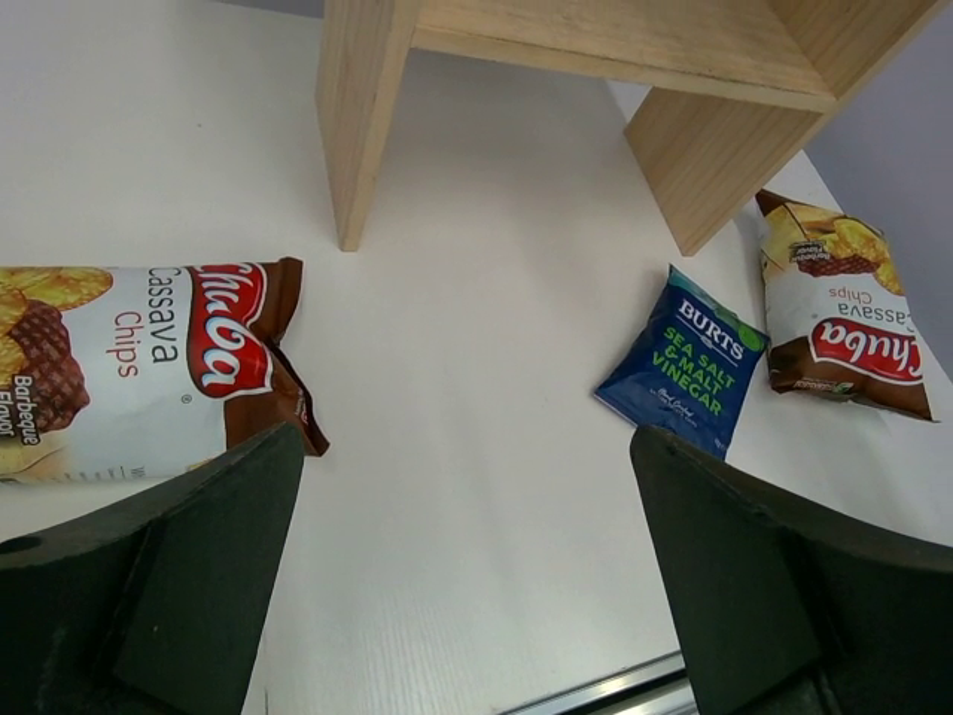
Hey, if someone wanted to slide the shelf leg located at (365, 40) so it lines up with the gripper, would they push it right or left in the photo?
1) right 2) left
1
Would a person carrying the blue bag located at (682, 379) over to the shelf leg located at (365, 40) have to move it toward the right or the left side of the photo?
1) right 2) left
2
When the blue bag located at (682, 379) is moved to the shelf leg located at (365, 40), is the motion up or down in the image?
1) up 2) down
1
